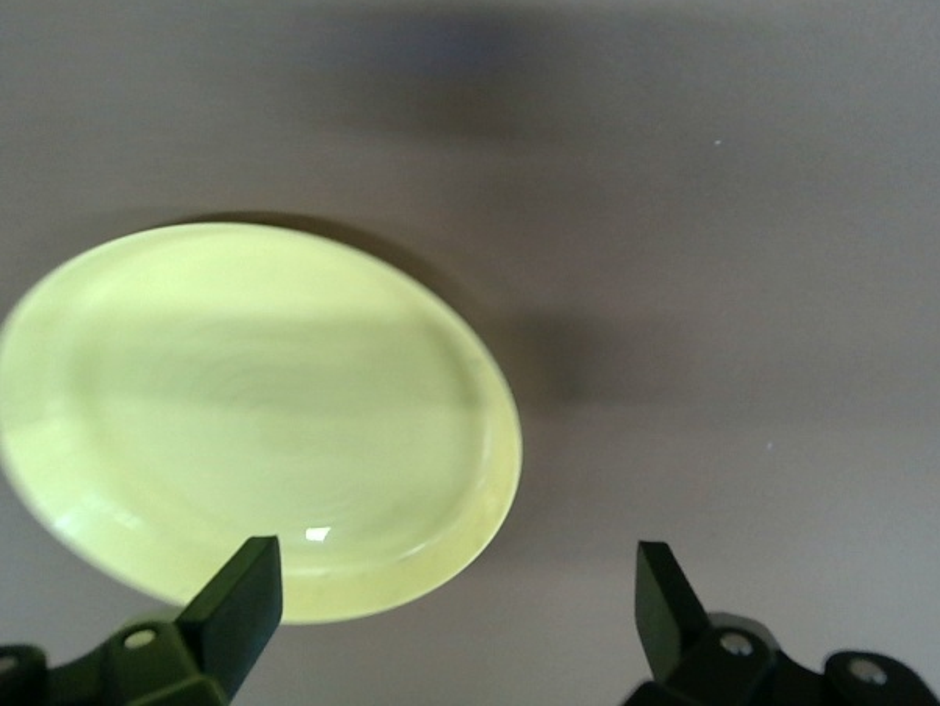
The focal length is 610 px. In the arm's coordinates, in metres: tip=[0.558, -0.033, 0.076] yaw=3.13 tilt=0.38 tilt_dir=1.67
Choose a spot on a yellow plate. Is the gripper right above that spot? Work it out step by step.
Yellow plate: pixel (216, 385)
Going straight down, the gripper lands at: (464, 397)
Gap right in the picture ≈ -0.094 m
Gap up in the picture ≈ 0.006 m
Picture right, in the arm's axes = (cos(yaw), sin(yaw)) = (cos(3.13), sin(3.13)) = (-1.000, 0.012)
Picture up, in the arm's axes = (-sin(yaw), cos(yaw)) = (-0.012, -1.000)
Move = gap right * picture right + gap up * picture up = -0.094 * (-1.000, 0.012) + 0.006 * (-0.012, -1.000) = (0.094, -0.007) m
New position = tip + move = (0.558, -0.033) + (0.094, -0.007) = (0.652, -0.040) m
Distance to move = sqrt(0.094^2 + (-0.007)^2) = 0.094 m
Lined up (within 0.02 m)? 0.094 >= 0.02, so no
